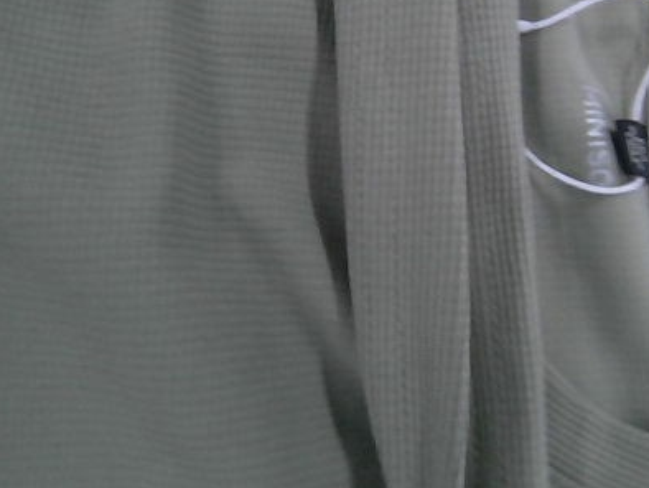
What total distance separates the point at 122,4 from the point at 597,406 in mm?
145

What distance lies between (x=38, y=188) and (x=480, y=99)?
0.318 feet

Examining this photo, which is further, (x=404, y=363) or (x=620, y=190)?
(x=620, y=190)

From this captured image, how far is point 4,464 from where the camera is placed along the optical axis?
168 millimetres

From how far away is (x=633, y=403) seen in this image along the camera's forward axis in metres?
0.18

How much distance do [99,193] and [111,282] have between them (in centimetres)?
1.9

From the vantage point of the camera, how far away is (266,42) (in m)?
0.17

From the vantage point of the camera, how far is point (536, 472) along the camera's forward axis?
16.4cm

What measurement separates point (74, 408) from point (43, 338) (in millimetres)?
16

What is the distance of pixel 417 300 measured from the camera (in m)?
0.16

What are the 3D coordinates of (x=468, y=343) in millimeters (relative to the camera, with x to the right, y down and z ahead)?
(29, 20, 155)

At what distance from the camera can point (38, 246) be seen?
0.547ft

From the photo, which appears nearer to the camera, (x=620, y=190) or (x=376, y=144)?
(x=376, y=144)

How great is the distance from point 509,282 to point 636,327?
40mm

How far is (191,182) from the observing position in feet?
0.56

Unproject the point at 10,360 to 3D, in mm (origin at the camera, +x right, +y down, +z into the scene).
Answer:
(-66, 24, 169)

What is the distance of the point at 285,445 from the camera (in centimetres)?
16.9

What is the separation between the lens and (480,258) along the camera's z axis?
16.6cm

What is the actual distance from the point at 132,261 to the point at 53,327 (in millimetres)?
23

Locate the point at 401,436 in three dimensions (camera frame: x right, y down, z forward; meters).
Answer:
(0.015, 0.038, 0.155)
